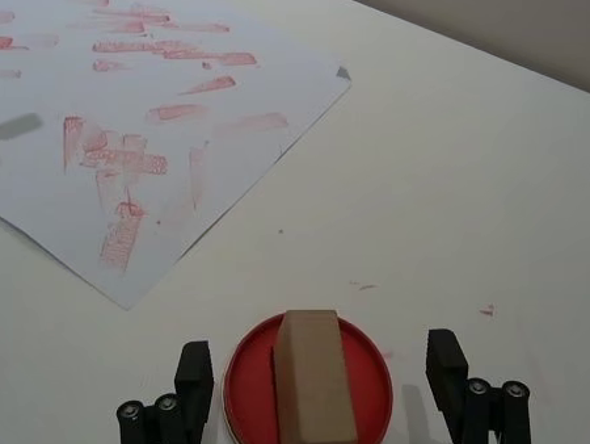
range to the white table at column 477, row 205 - 0.286 m
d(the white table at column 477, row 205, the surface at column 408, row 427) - 0.136 m
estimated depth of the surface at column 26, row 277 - 0.216 m
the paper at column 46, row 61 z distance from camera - 0.295 m
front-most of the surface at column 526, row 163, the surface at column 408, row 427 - the surface at column 408, row 427
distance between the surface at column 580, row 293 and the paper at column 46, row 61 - 0.316 m
